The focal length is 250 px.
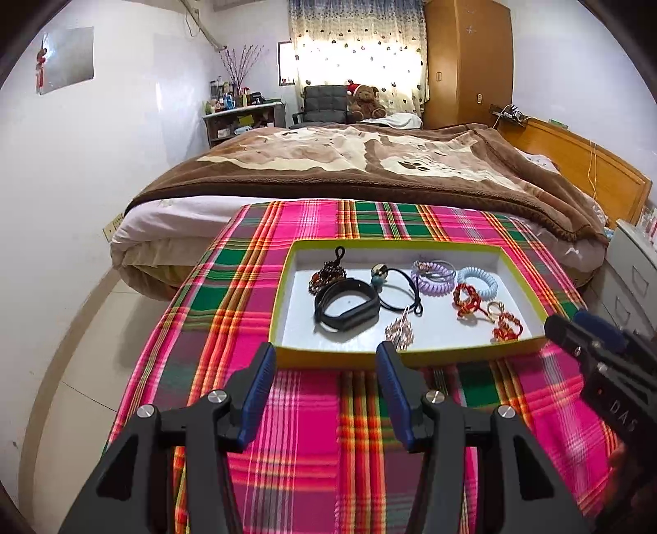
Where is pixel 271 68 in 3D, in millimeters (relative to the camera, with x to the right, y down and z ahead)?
(-545, -2210, 1864)

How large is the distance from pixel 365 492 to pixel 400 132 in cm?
194.6

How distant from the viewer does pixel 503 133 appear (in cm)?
134.5

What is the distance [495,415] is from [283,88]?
2.88 meters

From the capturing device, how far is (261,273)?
30.0 cm

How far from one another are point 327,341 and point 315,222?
222 mm

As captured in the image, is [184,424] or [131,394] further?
[131,394]

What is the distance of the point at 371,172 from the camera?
2.412 ft

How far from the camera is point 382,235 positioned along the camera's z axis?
1.179ft

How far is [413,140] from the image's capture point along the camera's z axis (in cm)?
129.8

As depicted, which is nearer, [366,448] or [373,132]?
[366,448]

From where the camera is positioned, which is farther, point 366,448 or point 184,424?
point 366,448

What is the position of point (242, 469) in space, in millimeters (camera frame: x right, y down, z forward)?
(-59, 134, 138)

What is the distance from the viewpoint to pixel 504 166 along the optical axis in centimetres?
100.2

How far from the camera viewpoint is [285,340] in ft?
0.74

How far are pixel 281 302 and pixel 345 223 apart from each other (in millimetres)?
202

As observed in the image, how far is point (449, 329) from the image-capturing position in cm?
22.6
